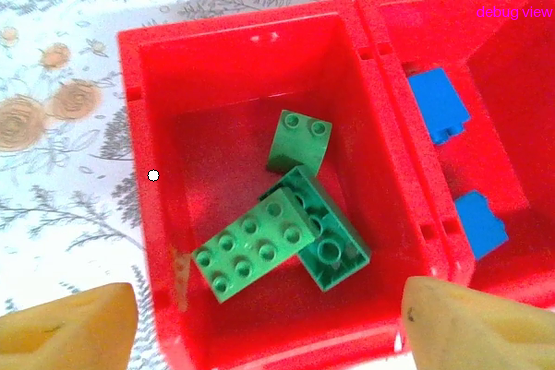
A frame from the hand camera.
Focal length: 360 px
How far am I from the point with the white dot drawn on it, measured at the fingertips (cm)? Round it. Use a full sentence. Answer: Right now, the point with the white dot drawn on it is 8 centimeters from the gripper tips.
